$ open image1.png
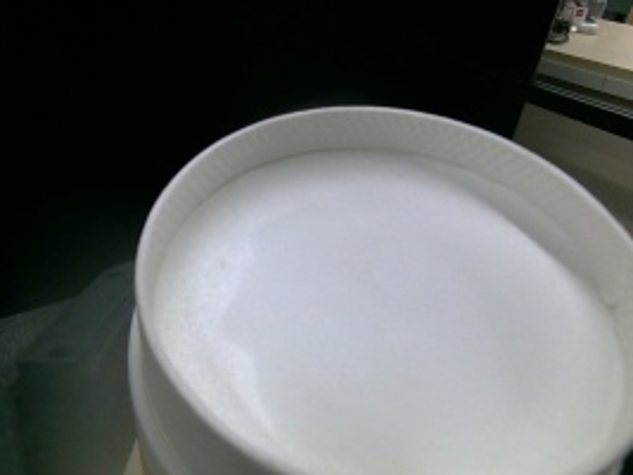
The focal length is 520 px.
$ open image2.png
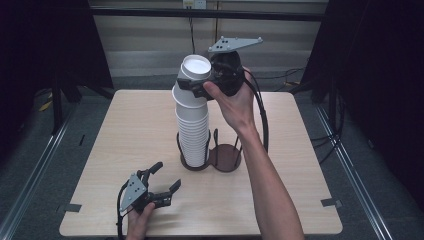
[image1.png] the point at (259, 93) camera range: 1.23m.
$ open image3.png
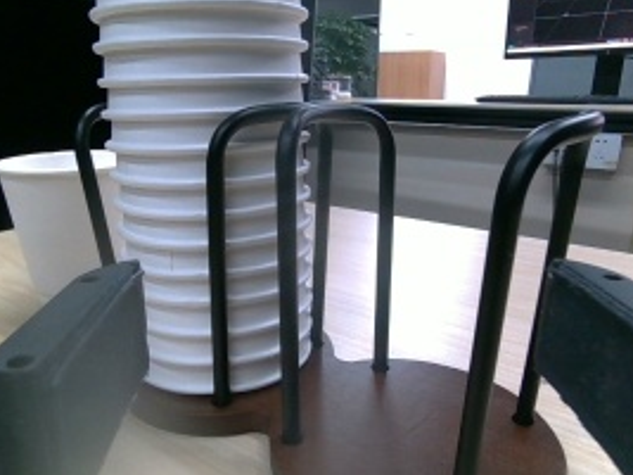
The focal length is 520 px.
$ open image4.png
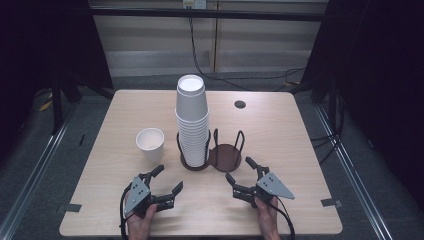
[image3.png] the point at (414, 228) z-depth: 0.53m.
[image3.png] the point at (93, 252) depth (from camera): 0.30m.
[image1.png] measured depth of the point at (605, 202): 1.45m.
